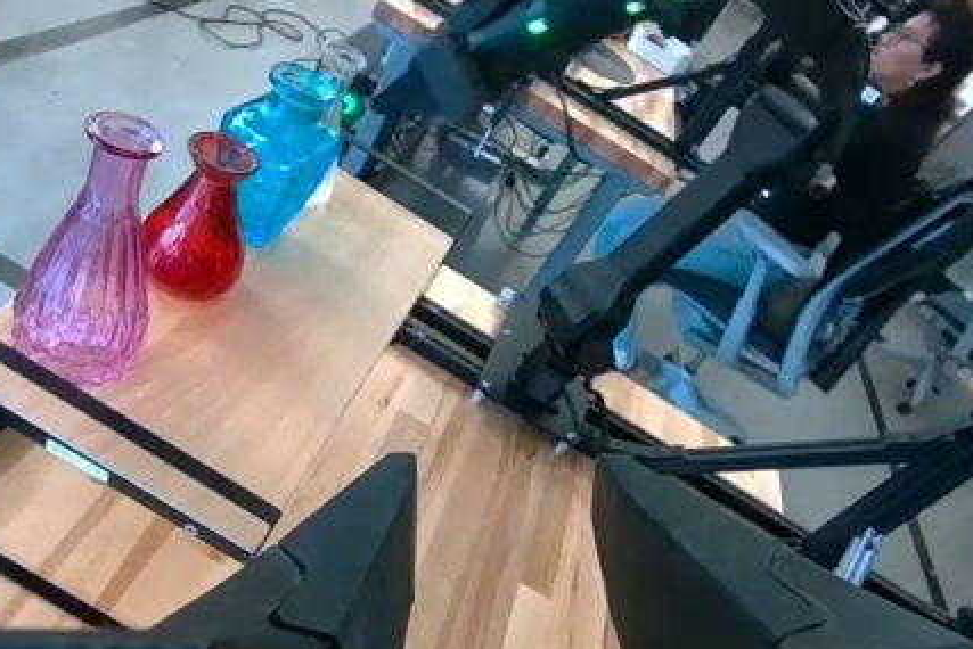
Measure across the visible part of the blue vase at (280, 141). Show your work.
Actual size ≈ 11.6 cm
Opposite edges: (277, 67), (284, 229)
Size in pixels = √((284 − 277)² + (229 − 67)²) = 162 px
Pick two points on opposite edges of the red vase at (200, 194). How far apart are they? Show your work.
Actual size ≈ 10.6 cm
Opposite edges: (186, 297), (209, 132)
Size in pixels = √((209 − 186)² + (297 − 132)²) = 167 px
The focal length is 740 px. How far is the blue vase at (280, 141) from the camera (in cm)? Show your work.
Depth = focal length × actual size / size in pixels = 740 × 11.6 / 162 = 53.0 cm
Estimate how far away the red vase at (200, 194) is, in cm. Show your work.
Depth = focal length × actual size / size in pixels = 740 × 10.6 / 167 = 47.0 cm
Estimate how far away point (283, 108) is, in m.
0.500
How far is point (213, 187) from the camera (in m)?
0.456
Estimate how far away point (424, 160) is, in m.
2.948
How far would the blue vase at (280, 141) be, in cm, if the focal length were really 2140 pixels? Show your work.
Depth = focal length × actual size / size in pixels = 2140 × 11.6 / 162 = 153.2 cm
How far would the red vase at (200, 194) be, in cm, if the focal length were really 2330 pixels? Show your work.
Depth = focal length × actual size / size in pixels = 2330 × 10.6 / 167 = 147.9 cm
